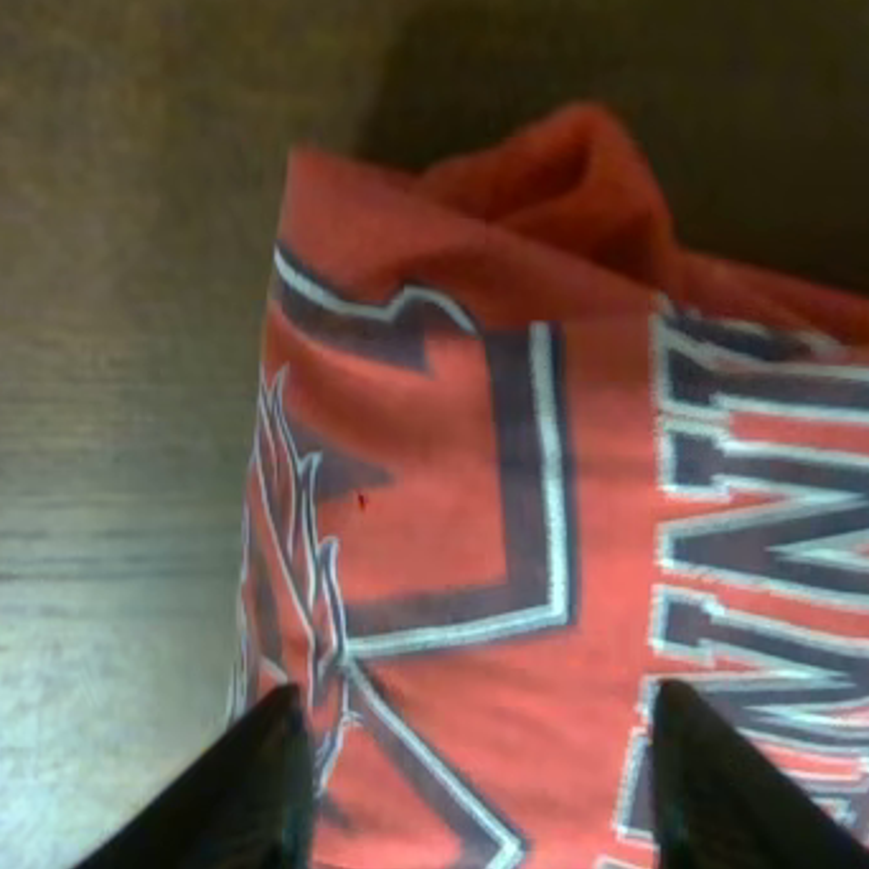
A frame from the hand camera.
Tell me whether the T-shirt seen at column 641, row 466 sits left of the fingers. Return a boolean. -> false
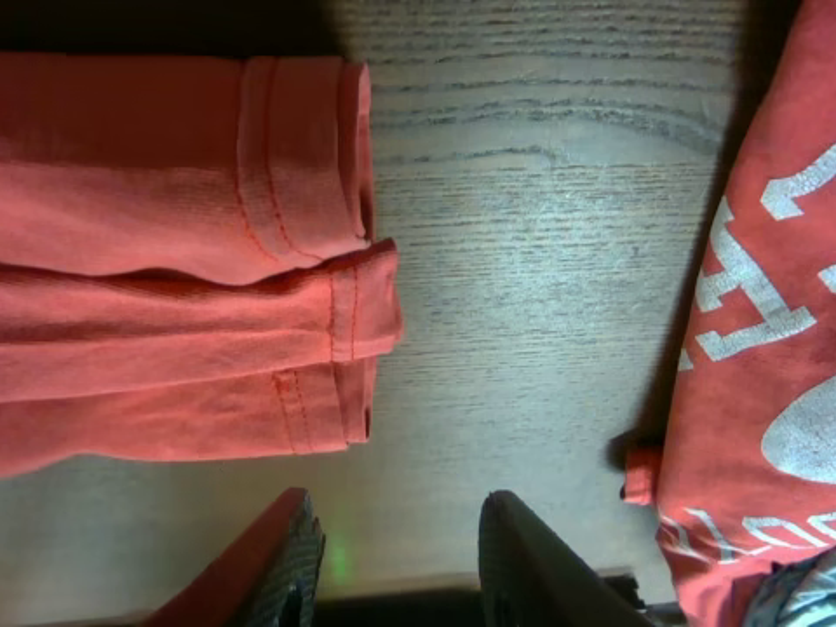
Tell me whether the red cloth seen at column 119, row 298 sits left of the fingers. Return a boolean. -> true
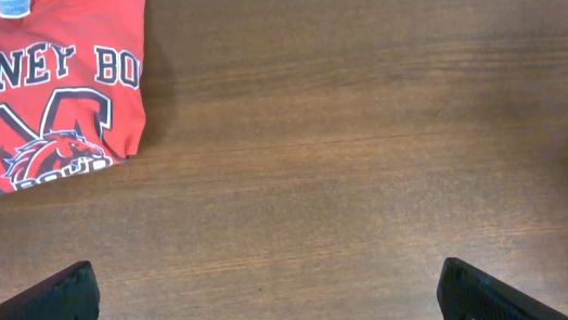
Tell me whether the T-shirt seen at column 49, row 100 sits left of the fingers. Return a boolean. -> true
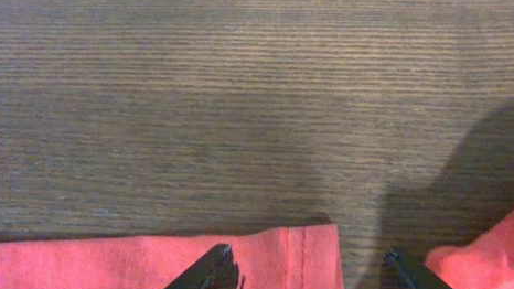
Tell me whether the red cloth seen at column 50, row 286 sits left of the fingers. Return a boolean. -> true
